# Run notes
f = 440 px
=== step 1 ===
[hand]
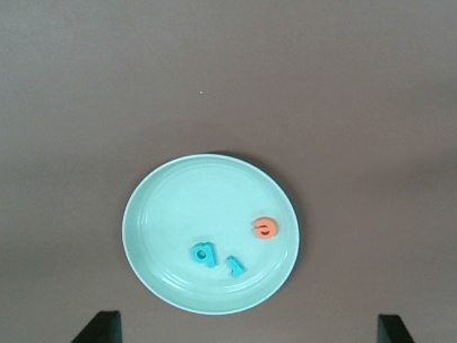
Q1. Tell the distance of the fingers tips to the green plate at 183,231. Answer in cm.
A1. Measured at the fingertips, my distance to the green plate at 183,231 is 36.2 centimeters.

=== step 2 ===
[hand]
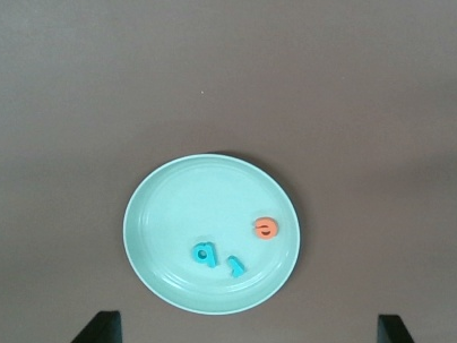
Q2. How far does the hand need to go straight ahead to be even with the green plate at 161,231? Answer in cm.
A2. The forward distance from the fingertips along the tool axis to the green plate at 161,231 is 34.3 centimeters.

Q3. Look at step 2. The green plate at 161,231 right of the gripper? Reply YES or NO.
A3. NO

